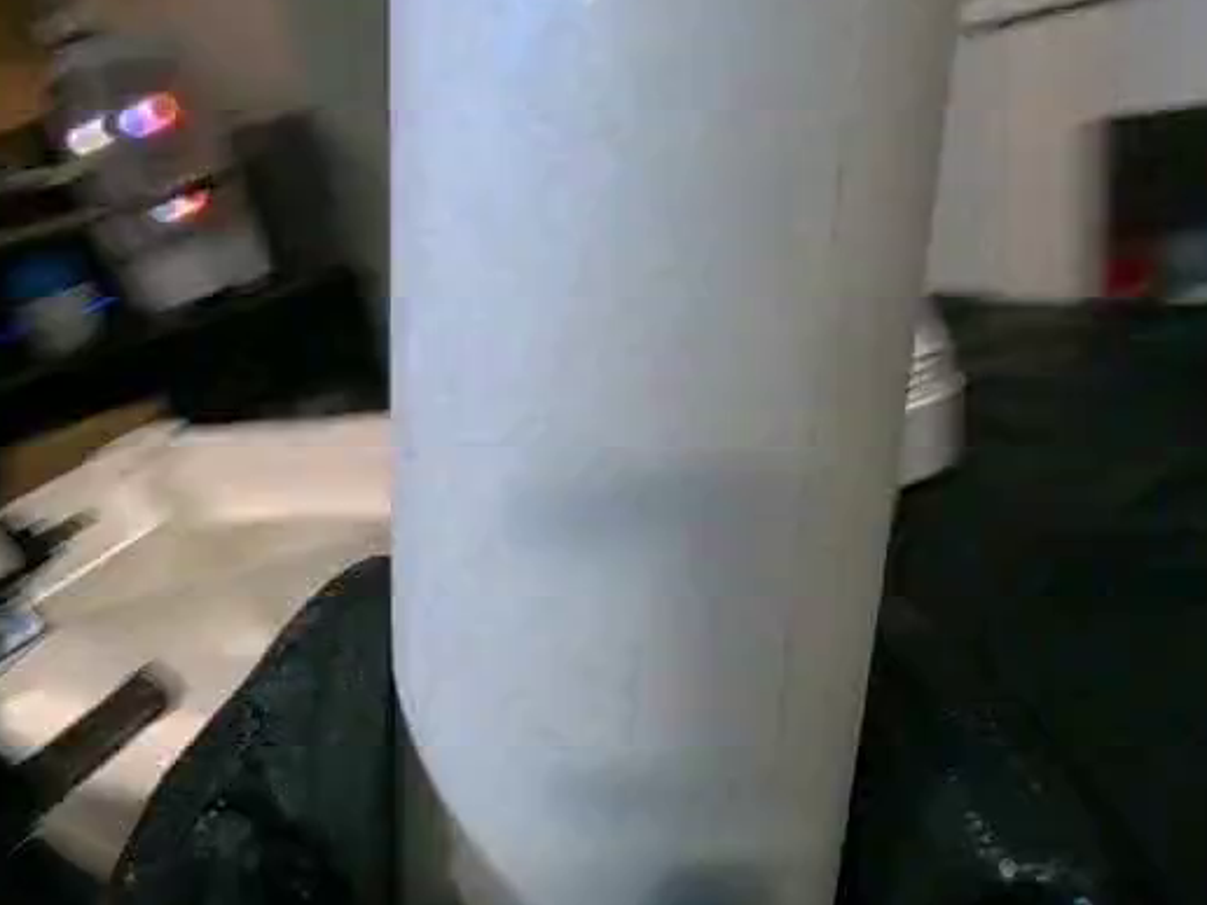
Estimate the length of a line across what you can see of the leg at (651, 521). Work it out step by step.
Physical size ~ 3.7 cm
Edge pixels: (394, 521), (887, 521)
Size in the image = 887 - 394 = 493 px
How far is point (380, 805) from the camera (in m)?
0.070
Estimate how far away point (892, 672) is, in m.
0.078
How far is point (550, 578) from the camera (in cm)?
6.2
